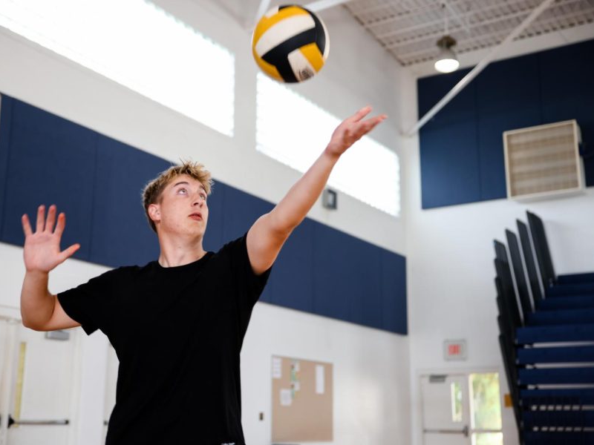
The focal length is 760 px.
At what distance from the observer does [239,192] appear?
956 cm

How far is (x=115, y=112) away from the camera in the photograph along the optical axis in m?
7.82

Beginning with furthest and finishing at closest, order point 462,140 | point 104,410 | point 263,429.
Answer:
point 462,140, point 263,429, point 104,410

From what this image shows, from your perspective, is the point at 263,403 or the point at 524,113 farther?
the point at 524,113

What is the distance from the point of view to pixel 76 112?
7.37 m

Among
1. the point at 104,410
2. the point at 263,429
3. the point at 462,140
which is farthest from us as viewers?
the point at 462,140

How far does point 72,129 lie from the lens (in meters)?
7.27

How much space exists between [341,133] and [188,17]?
23.4 ft

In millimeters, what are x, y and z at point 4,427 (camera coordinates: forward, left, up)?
(6362, 2468, -1730)

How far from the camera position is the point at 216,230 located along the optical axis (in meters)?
9.12

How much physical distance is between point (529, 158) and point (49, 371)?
8.56 metres

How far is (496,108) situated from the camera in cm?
1317

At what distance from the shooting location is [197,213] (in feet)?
9.00

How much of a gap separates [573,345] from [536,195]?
2.41 metres

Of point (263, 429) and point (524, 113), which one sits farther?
point (524, 113)

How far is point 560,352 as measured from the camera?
33.6 ft

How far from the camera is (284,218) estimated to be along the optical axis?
7.62ft

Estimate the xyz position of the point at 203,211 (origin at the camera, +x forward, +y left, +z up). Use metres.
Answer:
(2.76, 0.34, 0.04)

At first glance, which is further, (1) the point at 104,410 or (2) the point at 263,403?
(2) the point at 263,403

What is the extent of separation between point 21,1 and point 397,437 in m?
8.91

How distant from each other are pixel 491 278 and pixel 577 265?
4.43 ft

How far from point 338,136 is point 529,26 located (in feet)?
38.1

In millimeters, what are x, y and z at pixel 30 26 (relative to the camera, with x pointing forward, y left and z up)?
(7049, 2484, 1833)
